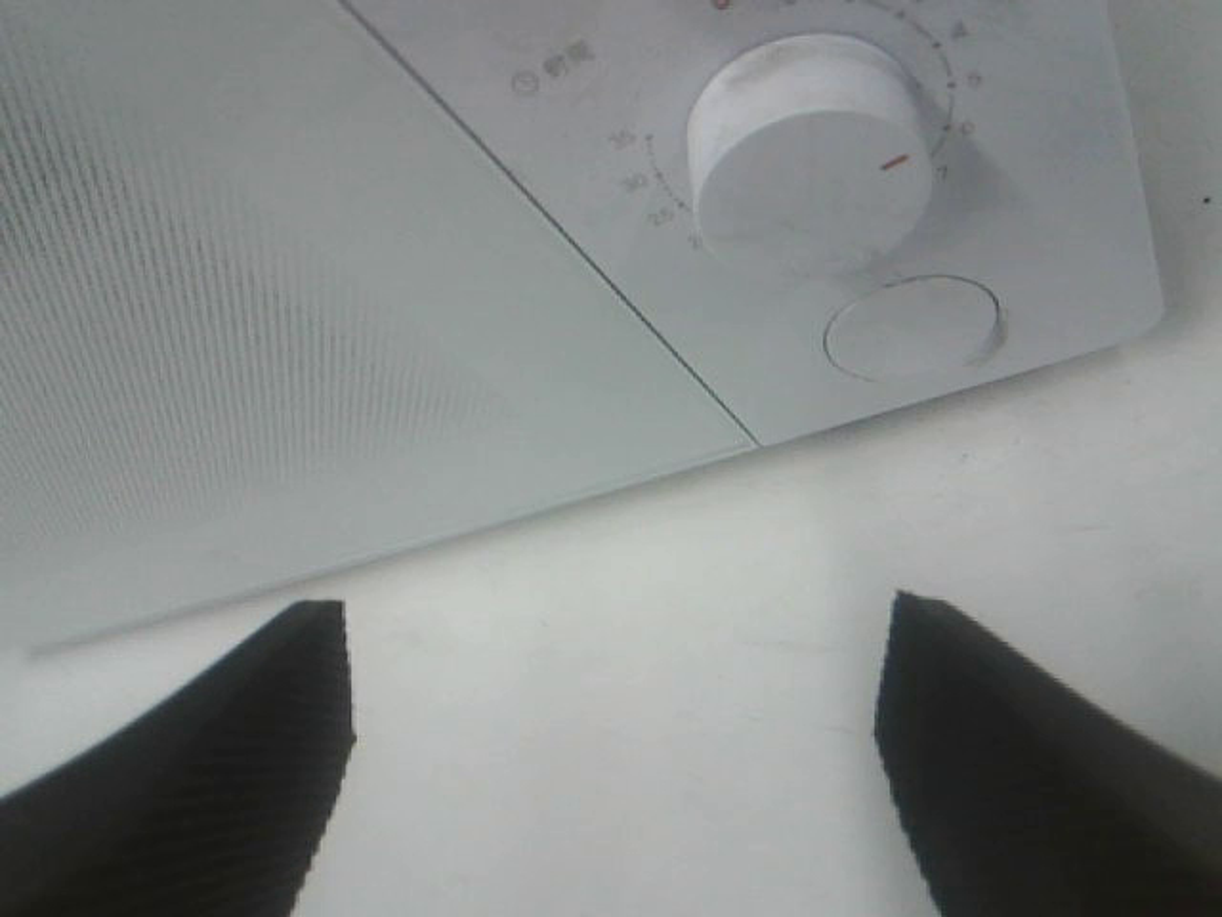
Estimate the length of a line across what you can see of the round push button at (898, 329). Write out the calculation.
Actual span ≈ 3.6 cm
Edges: (824, 341), (1002, 314)
Apparent span = √((1002 - 824)² + (341 - 314)²) = 180 px
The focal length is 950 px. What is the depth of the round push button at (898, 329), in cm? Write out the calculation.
Depth = focal length × actual span / apparent span = 950 × 3.6 / 180 = 19.0 cm
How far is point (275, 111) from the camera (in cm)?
15.3
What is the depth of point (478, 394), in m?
0.222
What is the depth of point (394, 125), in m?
0.155
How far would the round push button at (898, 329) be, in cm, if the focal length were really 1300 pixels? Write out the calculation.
Depth = focal length × actual span / apparent span = 1300 × 3.6 / 180 = 26.0 cm
